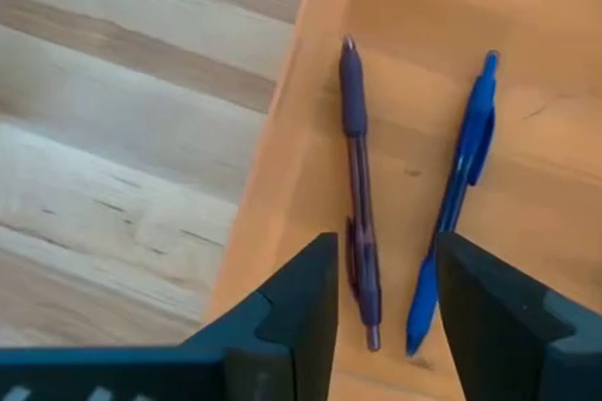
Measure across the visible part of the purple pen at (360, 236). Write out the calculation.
True span ≈ 14.6 cm
Edges: (344, 37), (369, 348)
Span in pixels = sqrt((369 - 344)^2 + (348 - 37)^2) = 312 px
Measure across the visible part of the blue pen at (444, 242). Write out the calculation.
True span ≈ 14.6 cm
Edges: (412, 355), (498, 56)
Span in pixels = sqrt((498 - 412)^2 + (355 - 56)^2) = 311 px
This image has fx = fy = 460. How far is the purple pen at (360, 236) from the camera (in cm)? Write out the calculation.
Distance = focal length * true span / span in pixels = 460 * 14.6 / 312 = 21.5 cm
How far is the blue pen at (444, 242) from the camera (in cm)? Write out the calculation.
Distance = focal length * true span / span in pixels = 460 * 14.6 / 311 = 21.6 cm
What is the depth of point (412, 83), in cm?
21.6
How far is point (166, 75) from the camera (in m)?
0.216
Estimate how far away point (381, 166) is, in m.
0.216
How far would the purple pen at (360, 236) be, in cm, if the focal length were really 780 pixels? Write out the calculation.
Distance = focal length * true span / span in pixels = 780 * 14.6 / 312 = 36.5 cm
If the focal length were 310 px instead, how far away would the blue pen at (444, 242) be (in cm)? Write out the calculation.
Distance = focal length * true span / span in pixels = 310 * 14.6 / 311 = 14.6 cm
